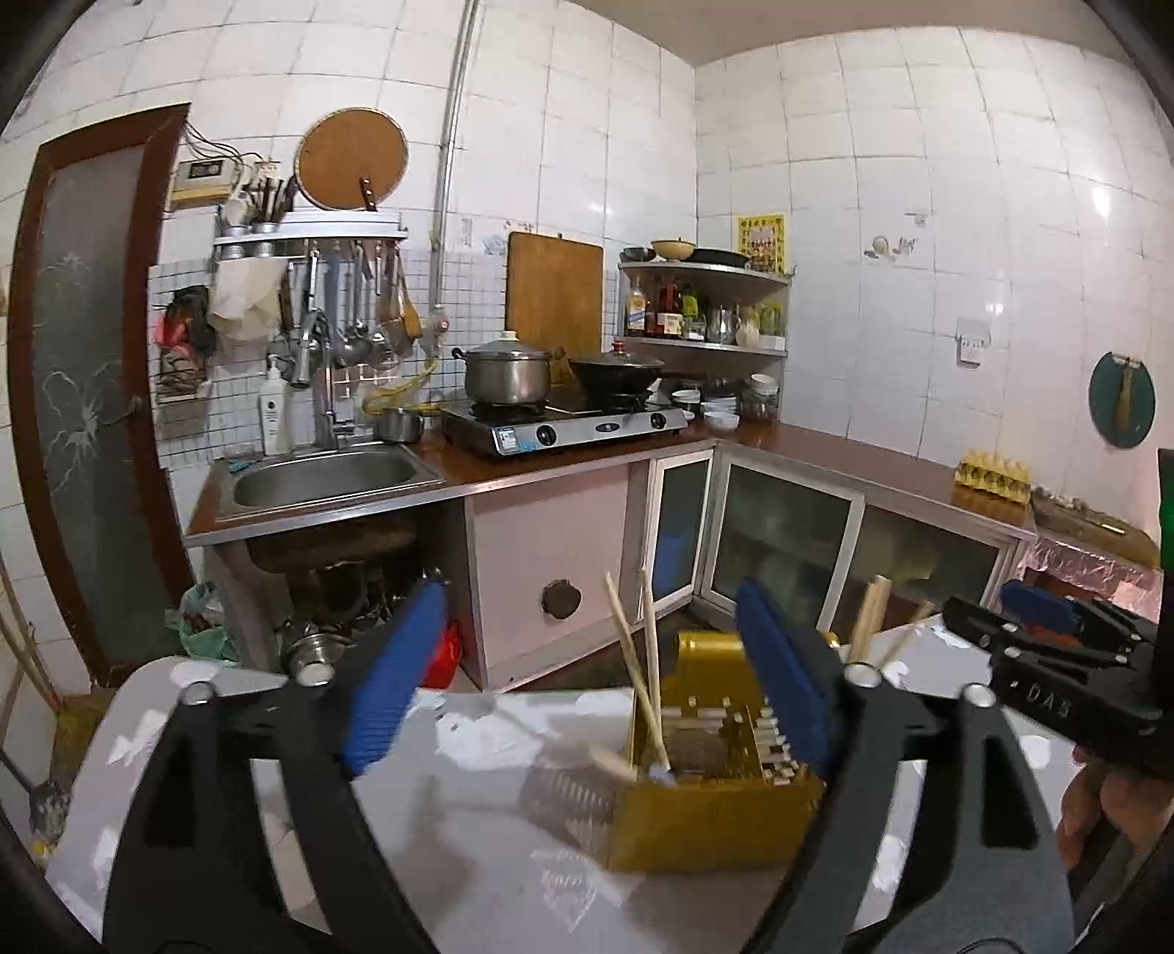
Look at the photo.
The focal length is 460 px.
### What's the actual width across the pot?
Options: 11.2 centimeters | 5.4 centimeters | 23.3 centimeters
23.3 centimeters

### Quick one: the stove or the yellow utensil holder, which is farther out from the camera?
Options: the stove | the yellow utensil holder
the stove

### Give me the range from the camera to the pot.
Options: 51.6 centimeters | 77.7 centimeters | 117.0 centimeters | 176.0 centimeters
117.0 centimeters

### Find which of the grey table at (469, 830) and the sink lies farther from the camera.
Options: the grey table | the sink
the sink

